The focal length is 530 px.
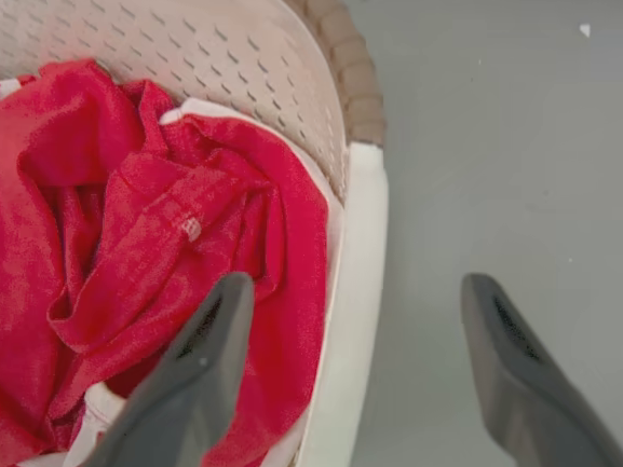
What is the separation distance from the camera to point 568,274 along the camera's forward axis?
0.833 feet

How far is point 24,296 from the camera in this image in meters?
0.233

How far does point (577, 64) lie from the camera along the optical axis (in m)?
0.269

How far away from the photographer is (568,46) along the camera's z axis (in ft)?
0.888

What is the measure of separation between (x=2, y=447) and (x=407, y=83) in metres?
0.255

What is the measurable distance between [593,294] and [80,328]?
23.2 cm

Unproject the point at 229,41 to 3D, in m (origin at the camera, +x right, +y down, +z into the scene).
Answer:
(-0.031, -0.073, 0.211)

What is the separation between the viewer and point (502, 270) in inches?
10.23

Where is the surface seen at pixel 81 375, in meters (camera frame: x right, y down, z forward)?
(-0.094, 0.059, 0.222)

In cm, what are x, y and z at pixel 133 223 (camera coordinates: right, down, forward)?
(-7.5, -0.4, 23.3)

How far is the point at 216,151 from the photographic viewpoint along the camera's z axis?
253 millimetres

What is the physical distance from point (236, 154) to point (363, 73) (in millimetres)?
114

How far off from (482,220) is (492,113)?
0.184ft

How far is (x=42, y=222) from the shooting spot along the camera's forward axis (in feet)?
0.759

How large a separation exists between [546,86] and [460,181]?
6.6 cm

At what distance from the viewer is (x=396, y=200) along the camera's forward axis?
0.900 ft

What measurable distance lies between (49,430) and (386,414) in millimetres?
152

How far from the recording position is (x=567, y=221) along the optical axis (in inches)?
10.15
